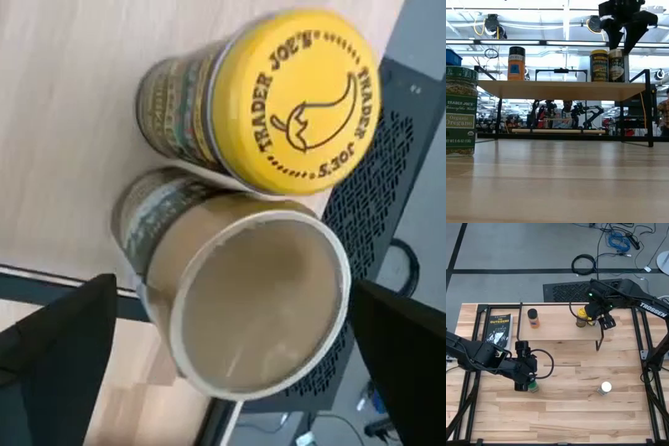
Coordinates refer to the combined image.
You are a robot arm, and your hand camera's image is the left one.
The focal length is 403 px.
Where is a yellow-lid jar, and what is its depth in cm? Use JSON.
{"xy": [295, 92], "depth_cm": 9.7}
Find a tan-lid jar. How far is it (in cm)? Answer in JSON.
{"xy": [245, 297], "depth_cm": 11.8}
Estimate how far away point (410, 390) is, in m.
0.081
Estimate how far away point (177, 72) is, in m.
0.141
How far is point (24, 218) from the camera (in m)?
0.189
